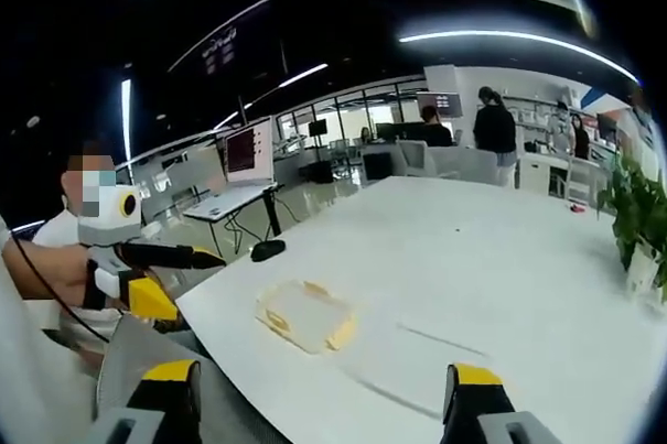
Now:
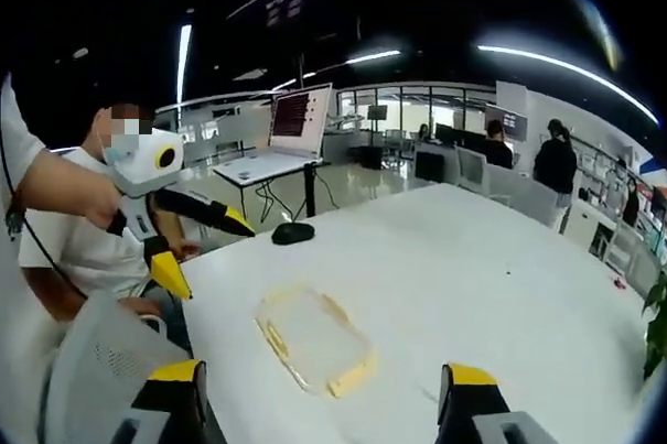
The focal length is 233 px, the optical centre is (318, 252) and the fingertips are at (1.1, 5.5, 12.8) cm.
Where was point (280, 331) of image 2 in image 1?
[280, 314]
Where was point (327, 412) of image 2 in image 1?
[331, 363]
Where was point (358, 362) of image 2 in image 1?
[345, 319]
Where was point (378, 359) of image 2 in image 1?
[362, 314]
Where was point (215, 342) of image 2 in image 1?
[227, 343]
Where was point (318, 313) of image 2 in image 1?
[304, 297]
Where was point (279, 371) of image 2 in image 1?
[285, 347]
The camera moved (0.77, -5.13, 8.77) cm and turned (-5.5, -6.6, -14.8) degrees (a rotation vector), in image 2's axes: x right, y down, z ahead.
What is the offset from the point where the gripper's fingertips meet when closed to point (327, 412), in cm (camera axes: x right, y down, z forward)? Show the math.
In image 1: (331, 363)
Lens distortion: too large to triangulate
Depth by eye ~ 21.3 cm
Right of the camera ~ 1.0 cm
Down from the camera ~ 17.8 cm
Offset = (right, down, depth) - fingertips = (1.0, 17.8, 21.3) - (1.1, 5.5, 12.8) = (-0.1, 12.3, 8.5) cm
Would the fingertips close on that exact spot? no
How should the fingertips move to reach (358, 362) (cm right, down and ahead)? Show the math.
In image 1: (345, 319)
Lens distortion: too large to triangulate
Depth by eye ~ 27.0 cm
Right of the camera ~ 5.1 cm
Down from the camera ~ 14.0 cm
Offset = (right, down, depth) - fingertips = (5.1, 14.0, 27.0) - (1.1, 5.5, 12.8) = (4.0, 8.5, 14.2) cm
Would the fingertips close on that exact spot? no
